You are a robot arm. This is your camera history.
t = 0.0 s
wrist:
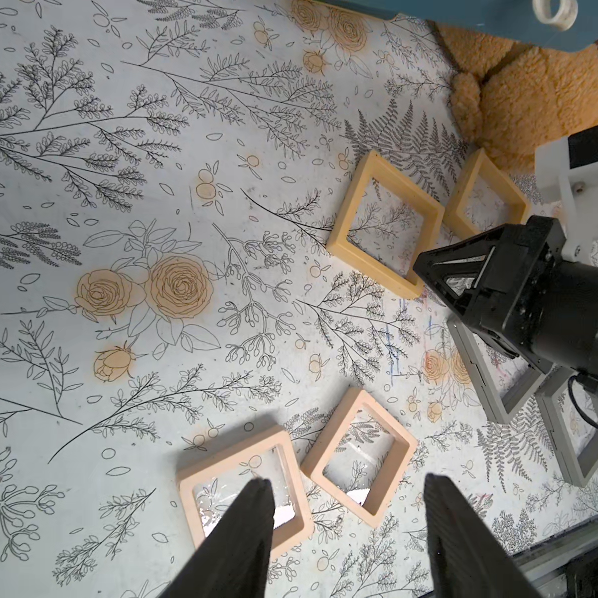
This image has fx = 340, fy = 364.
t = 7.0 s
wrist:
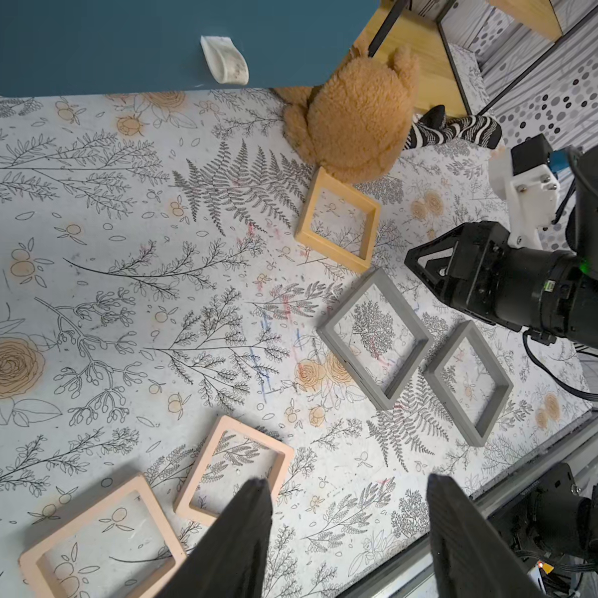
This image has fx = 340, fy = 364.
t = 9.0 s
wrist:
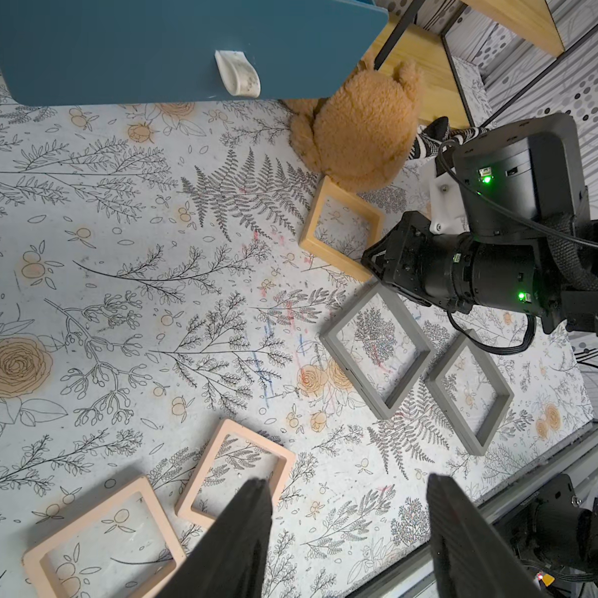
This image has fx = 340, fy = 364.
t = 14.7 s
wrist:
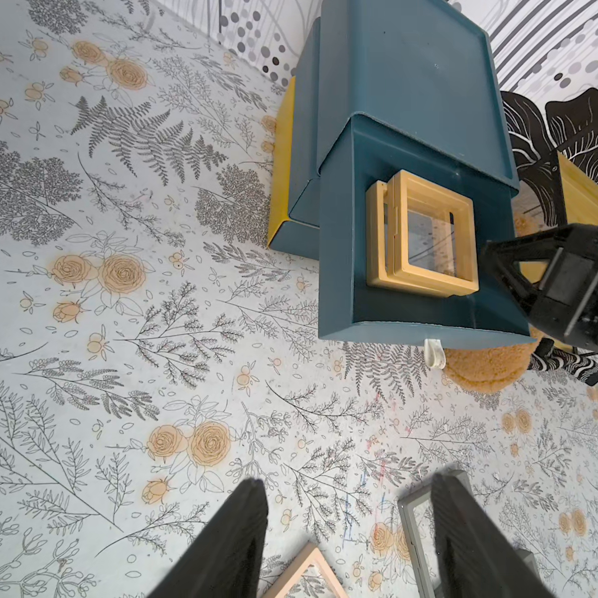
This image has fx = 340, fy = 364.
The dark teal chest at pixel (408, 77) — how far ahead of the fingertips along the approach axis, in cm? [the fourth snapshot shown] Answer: Looks like 28.4 cm.
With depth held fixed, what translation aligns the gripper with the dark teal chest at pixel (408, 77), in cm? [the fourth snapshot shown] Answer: 5.8 cm right and 11.9 cm up to line up with the dark teal chest at pixel (408, 77).
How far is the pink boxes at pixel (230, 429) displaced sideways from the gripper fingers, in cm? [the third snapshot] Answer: My estimate is 9.1 cm left.
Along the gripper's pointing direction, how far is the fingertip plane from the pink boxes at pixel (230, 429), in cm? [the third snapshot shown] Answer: 13.6 cm forward.
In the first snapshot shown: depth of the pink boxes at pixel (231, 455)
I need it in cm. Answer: Roughly 21.0 cm.
